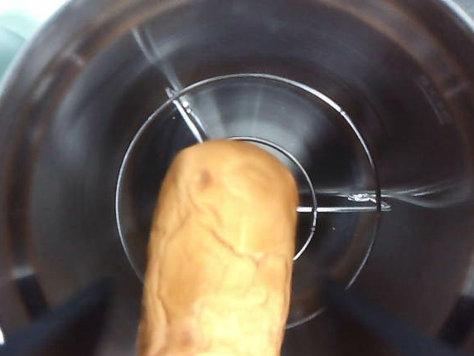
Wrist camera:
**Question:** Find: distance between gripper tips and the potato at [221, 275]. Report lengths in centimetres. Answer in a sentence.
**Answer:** The potato at [221, 275] lies roughly 1.8 centimetres from the fingertips.

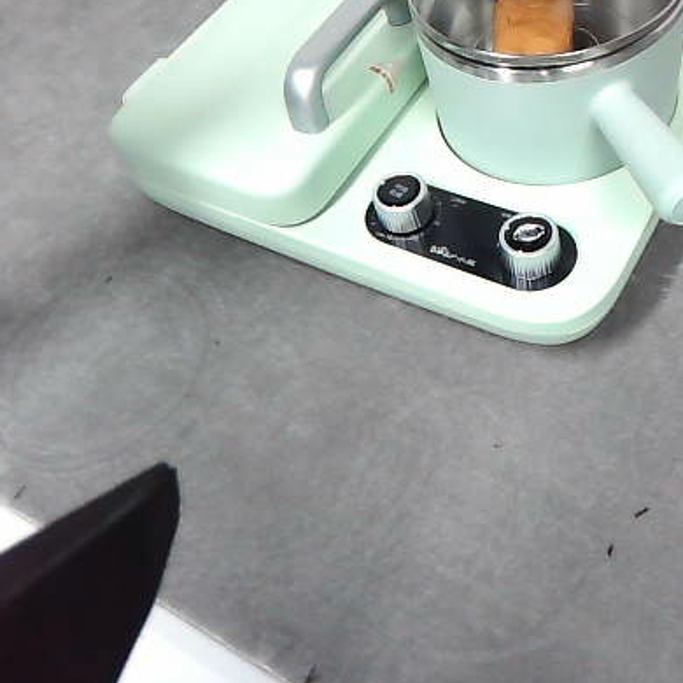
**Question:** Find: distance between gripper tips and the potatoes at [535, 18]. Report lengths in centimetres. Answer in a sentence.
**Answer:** The potatoes at [535, 18] lies roughly 36.3 centimetres from the fingertips.

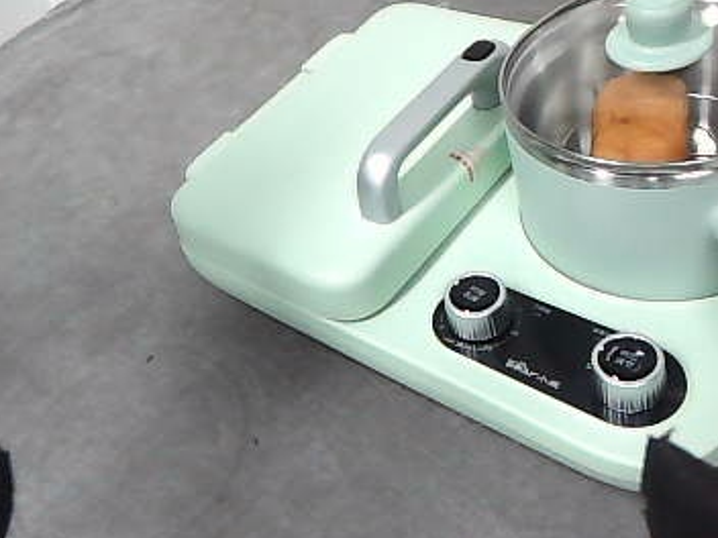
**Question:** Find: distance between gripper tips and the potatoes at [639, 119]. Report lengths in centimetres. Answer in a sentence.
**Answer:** The potatoes at [639, 119] lies roughly 37.0 centimetres from the fingertips.

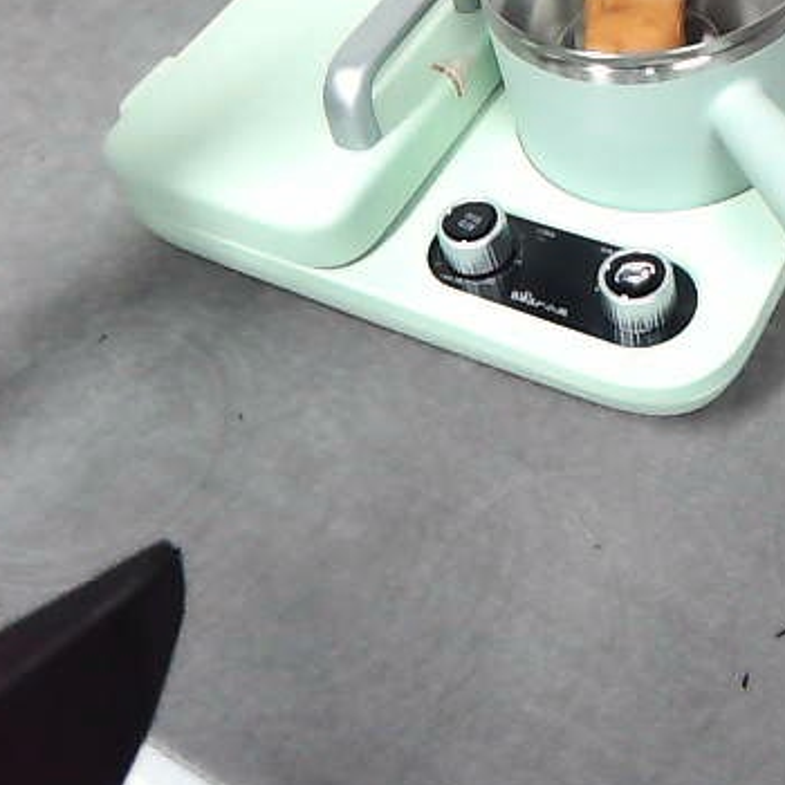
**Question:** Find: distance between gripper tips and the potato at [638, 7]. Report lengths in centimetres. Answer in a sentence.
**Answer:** The potato at [638, 7] lies roughly 36.1 centimetres from the fingertips.

